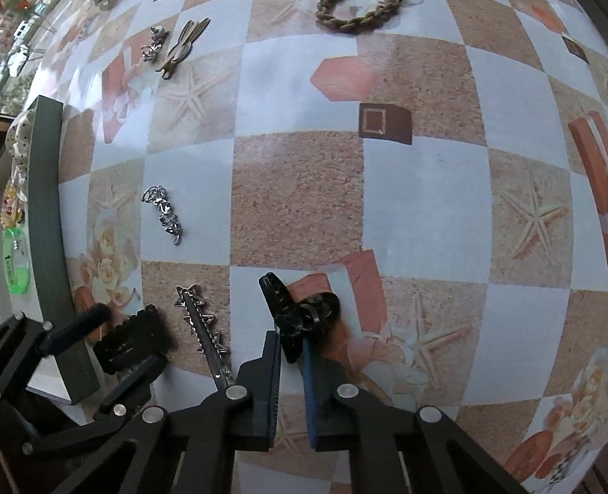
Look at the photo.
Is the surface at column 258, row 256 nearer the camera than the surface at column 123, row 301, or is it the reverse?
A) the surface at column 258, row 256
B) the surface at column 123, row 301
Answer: A
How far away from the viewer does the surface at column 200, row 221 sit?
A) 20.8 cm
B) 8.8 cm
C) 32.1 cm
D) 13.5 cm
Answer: D
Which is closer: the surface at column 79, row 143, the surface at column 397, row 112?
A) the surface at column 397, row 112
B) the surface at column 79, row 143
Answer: A
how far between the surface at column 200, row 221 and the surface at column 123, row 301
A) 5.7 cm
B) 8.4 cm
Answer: B
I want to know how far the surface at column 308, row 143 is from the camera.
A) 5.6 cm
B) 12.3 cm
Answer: B
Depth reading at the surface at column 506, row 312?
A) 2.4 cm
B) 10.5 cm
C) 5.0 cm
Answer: B
